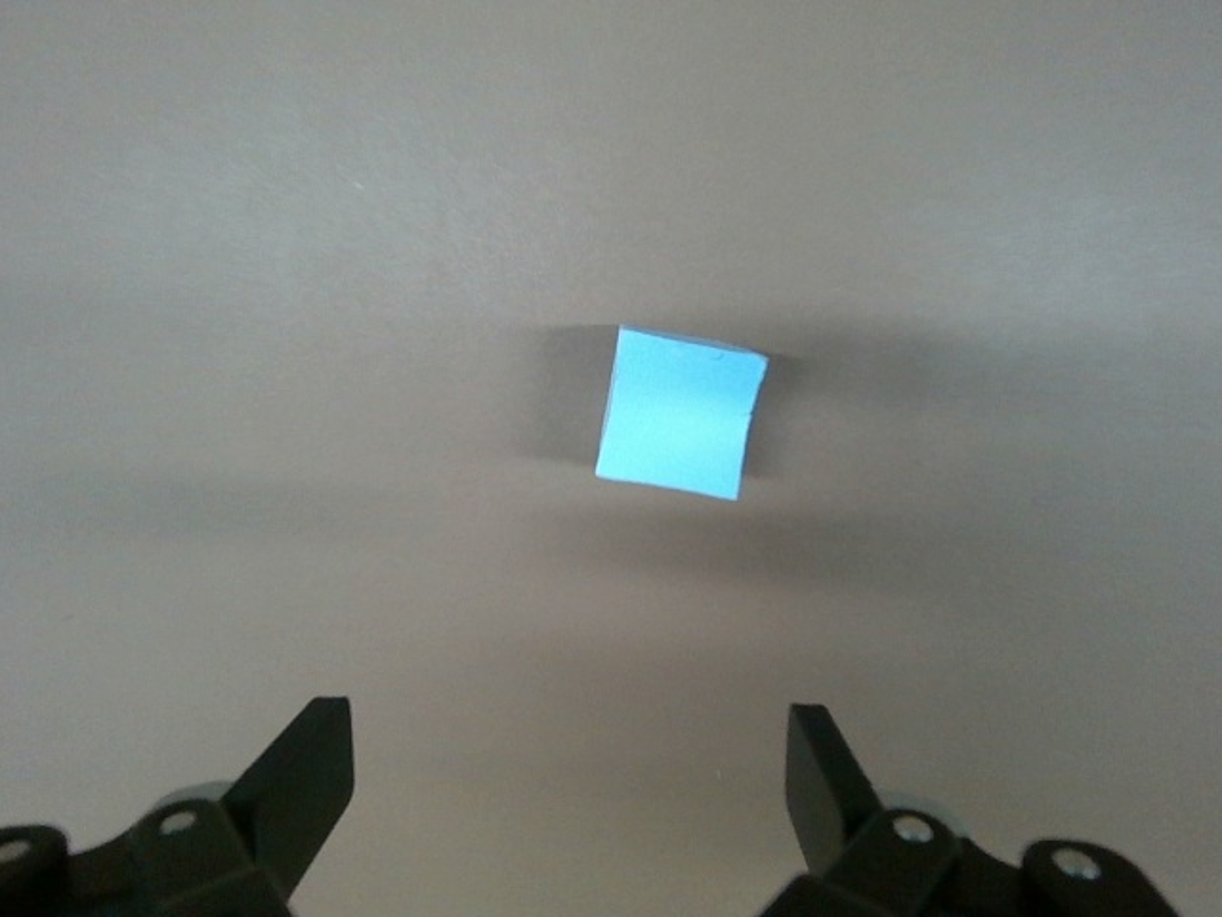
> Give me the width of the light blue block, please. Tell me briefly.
About 56 millimetres.
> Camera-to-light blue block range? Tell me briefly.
288 millimetres from the camera.
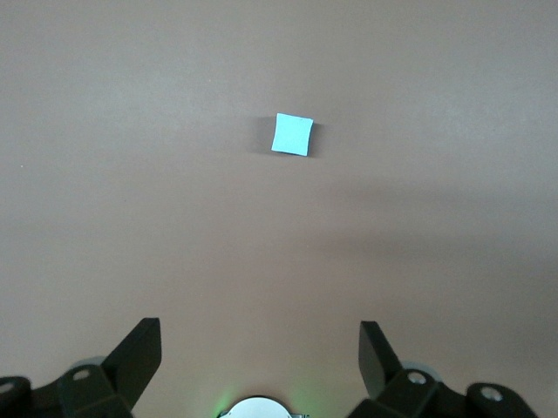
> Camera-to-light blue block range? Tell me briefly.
538 millimetres from the camera.
